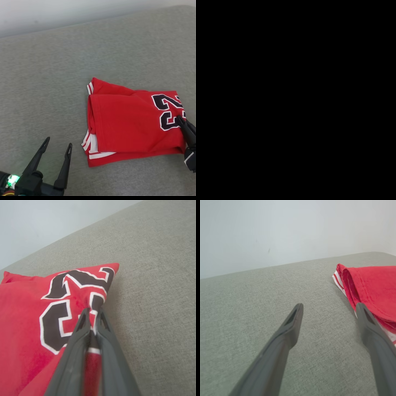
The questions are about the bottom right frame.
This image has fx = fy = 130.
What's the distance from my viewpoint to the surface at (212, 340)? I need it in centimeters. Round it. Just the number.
16
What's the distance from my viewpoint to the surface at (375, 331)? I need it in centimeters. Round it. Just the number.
7
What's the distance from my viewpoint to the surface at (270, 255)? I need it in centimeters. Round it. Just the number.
52
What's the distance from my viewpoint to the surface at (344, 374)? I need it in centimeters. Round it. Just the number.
12
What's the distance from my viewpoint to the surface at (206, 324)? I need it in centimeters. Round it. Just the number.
18
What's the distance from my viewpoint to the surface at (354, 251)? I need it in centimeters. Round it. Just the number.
64
